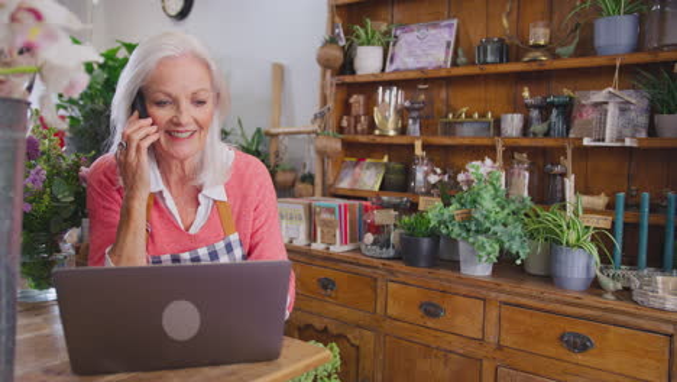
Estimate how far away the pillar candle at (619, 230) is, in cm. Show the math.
Edge pixels: (620, 192), (617, 268)
Real size ~ 27.6 cm
Size in the image = sqrt((620 - 617)**2 + (268 - 192)**2) = 76 px
Focal length ~ 540 px
Depth = focal length * real size / size in the image = 540 * 27.6 / 76 = 196.1 cm
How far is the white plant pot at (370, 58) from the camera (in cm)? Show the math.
Edge pixels: (352, 60), (383, 60)
Real size ~ 15.5 cm
Size in the image = 383 - 352 = 31 px
Depth = focal length * real size / size in the image = 540 * 15.5 / 31 = 270.0 cm
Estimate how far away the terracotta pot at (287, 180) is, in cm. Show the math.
Edge pixels: (274, 178), (296, 178)
Real size ~ 13.2 cm
Size in the image = 296 - 274 = 22 px
Depth = focal length * real size / size in the image = 540 * 13.2 / 22 = 324.0 cm
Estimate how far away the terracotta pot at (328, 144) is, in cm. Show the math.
Edge pixels: (314, 145), (342, 145)
Real size ~ 14.0 cm
Size in the image = 342 - 314 = 28 px
Depth = focal length * real size / size in the image = 540 * 14.0 / 28 = 270.0 cm
